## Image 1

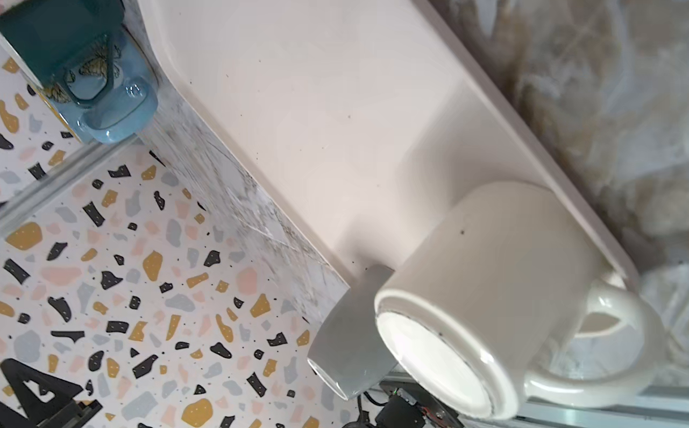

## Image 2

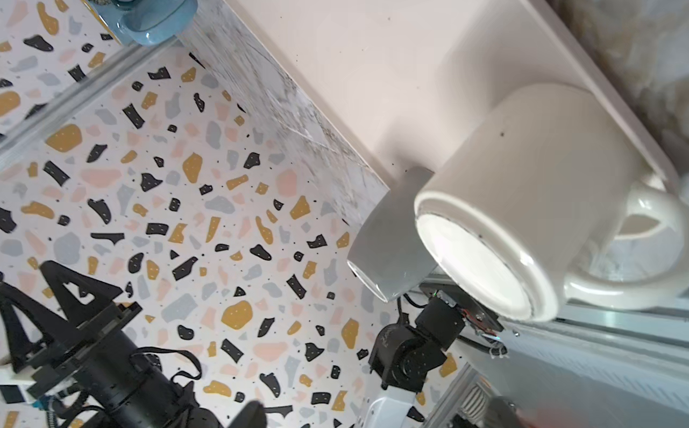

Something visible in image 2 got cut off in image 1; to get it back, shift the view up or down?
down
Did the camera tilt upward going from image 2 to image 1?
yes
